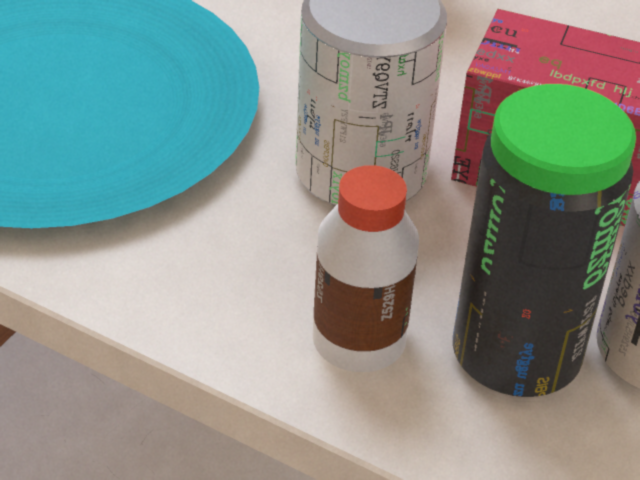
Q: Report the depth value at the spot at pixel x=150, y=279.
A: 67.9 centimetres
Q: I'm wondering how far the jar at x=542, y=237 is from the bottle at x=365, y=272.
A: 8.3 centimetres
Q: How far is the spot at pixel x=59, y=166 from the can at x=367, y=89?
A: 18.5 centimetres
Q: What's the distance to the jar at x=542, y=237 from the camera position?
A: 55.5 centimetres
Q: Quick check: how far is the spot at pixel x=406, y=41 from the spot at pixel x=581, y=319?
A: 16.1 centimetres
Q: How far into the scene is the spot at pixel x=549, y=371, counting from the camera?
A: 61.4 centimetres
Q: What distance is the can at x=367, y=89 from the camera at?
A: 66.1 centimetres
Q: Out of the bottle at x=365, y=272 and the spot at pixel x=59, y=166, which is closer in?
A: the bottle at x=365, y=272
